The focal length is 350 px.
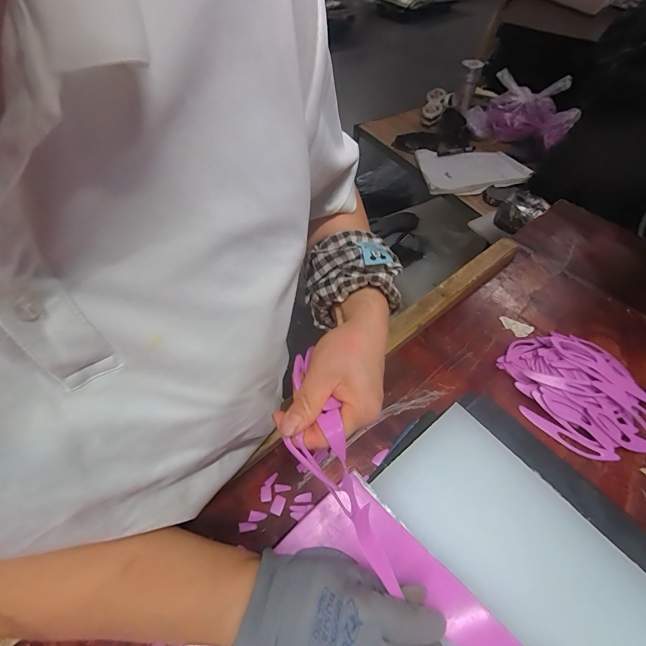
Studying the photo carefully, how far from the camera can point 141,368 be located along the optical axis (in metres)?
0.184

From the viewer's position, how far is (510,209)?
2.310 feet

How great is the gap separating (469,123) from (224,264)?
133.1 cm

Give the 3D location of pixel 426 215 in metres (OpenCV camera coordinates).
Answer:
(0.516, -0.535, 1.724)

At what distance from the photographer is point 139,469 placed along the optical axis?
0.198 meters

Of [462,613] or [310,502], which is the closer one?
[462,613]

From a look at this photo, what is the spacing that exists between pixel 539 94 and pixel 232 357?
1448 millimetres

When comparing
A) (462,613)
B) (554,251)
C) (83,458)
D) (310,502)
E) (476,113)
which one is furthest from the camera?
(476,113)

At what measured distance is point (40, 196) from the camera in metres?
0.135

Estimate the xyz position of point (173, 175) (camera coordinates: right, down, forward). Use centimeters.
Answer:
(-6.9, -6.8, 15.8)

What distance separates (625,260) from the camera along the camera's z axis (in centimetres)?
56.5

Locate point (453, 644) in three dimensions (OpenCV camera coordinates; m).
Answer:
(0.096, 0.238, 0.255)

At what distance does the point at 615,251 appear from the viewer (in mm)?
574

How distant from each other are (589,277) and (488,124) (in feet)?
3.059

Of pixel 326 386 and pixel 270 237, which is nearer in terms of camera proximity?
pixel 270 237

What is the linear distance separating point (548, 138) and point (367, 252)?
114.3 cm

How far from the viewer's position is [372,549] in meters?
0.239

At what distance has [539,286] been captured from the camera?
1.787 ft

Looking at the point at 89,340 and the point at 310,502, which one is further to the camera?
the point at 310,502

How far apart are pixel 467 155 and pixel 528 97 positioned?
299 mm

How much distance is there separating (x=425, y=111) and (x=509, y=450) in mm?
1293

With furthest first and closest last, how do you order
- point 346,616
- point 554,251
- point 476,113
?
point 476,113 → point 554,251 → point 346,616

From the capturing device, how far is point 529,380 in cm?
41.7
